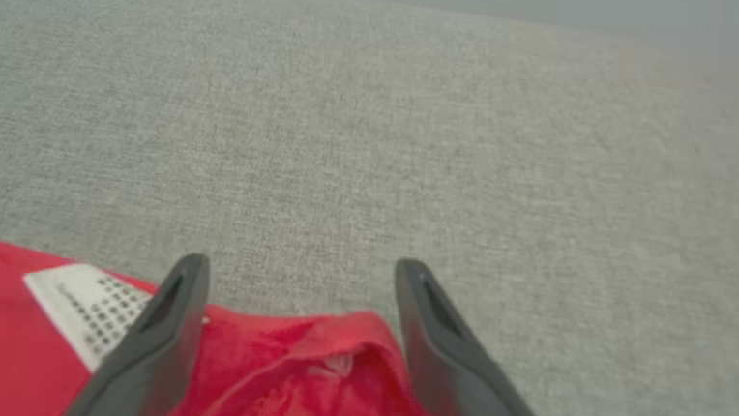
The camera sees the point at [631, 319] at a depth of 13cm.
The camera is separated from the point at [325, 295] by 12cm.
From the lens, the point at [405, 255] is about 13cm away.
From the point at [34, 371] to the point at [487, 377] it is 10cm.
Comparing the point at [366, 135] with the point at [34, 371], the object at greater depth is the point at [366, 135].
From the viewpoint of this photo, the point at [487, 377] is 8cm away.
